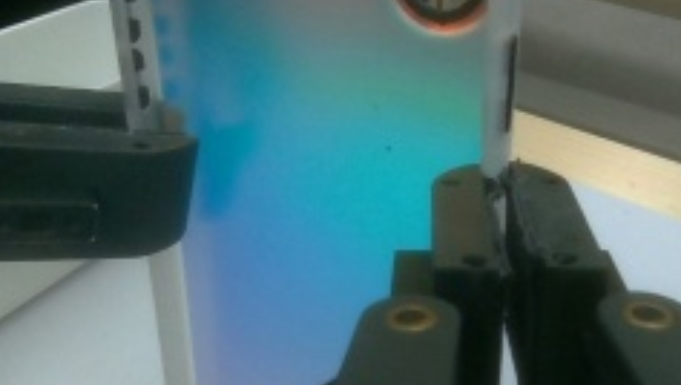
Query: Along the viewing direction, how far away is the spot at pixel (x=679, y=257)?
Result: 333 millimetres
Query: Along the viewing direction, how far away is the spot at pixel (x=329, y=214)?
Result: 131 millimetres
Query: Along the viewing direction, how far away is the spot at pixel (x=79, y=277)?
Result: 342 millimetres
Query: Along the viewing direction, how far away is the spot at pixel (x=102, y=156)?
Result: 113 millimetres
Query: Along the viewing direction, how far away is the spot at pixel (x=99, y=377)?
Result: 294 millimetres
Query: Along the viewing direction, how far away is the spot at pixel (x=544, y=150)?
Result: 450 millimetres
